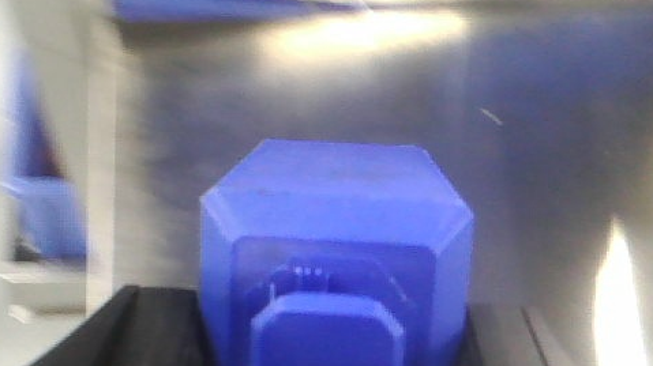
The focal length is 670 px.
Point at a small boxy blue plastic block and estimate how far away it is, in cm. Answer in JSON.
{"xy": [334, 271], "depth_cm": 10.0}
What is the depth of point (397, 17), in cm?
52.5
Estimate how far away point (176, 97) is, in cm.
43.8
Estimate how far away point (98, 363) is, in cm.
8.8
